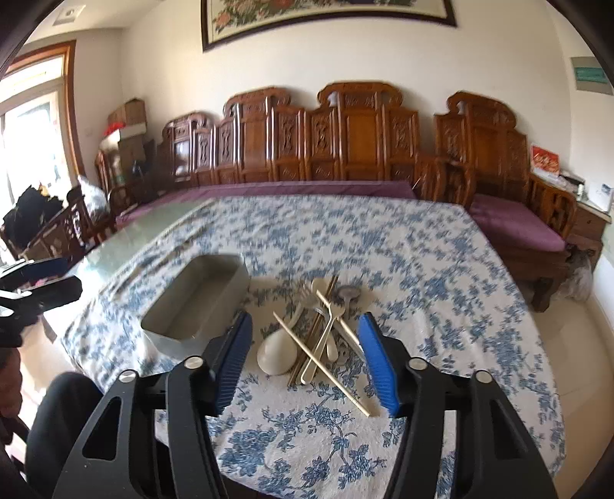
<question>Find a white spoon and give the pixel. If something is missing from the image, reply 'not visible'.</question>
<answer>(276, 355)</answer>
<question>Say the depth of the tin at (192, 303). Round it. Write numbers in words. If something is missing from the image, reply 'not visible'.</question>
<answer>sixteen inches</answer>
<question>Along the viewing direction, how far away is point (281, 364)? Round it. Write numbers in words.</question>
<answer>eleven inches</answer>
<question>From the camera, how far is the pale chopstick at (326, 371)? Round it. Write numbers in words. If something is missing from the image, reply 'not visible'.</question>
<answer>ten inches</answer>
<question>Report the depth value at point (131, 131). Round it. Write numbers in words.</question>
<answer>fifty-six inches</answer>
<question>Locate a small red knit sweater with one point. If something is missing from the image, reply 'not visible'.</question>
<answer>not visible</answer>
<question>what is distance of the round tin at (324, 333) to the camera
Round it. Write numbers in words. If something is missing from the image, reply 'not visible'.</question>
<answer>not visible</answer>
